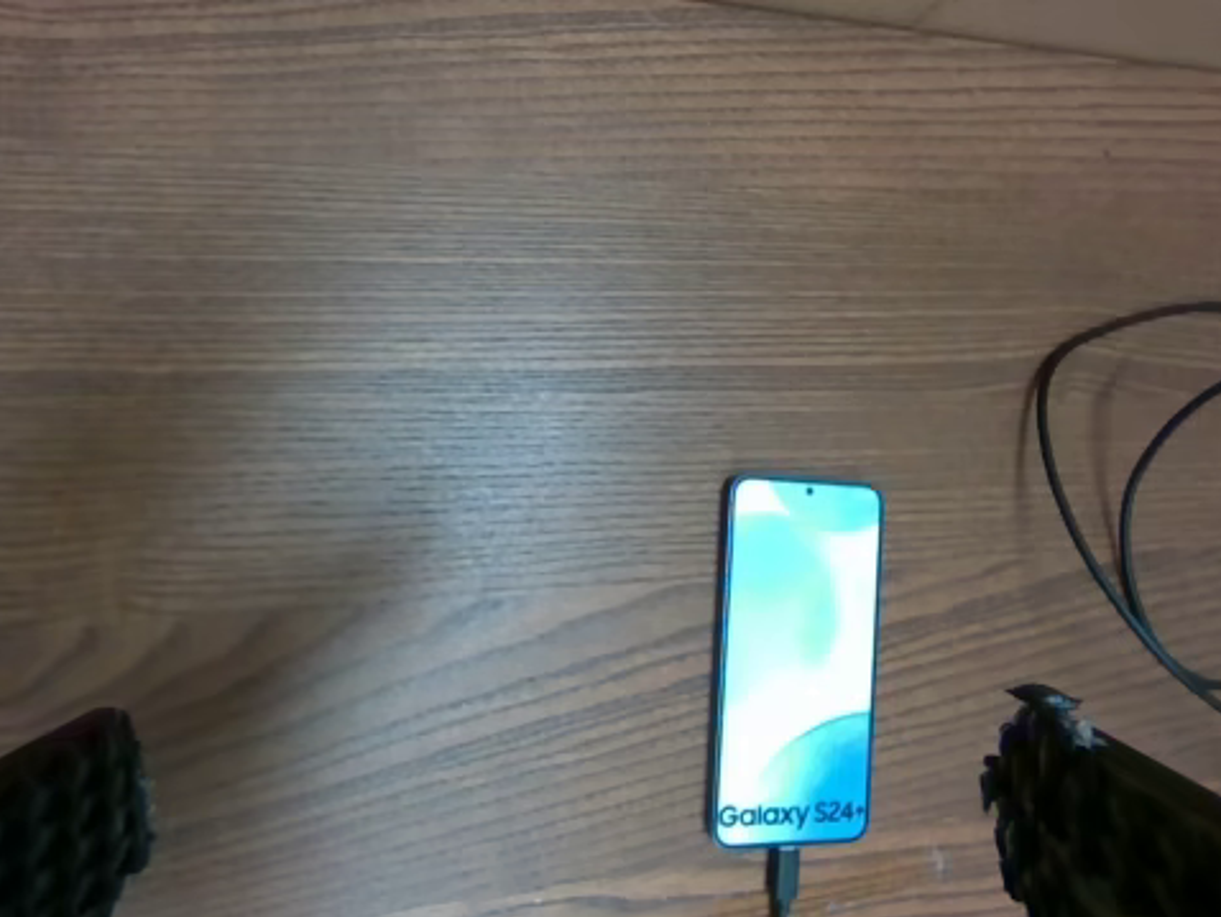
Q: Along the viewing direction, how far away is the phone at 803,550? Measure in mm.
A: About 359 mm
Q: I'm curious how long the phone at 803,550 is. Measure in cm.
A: About 15.7 cm
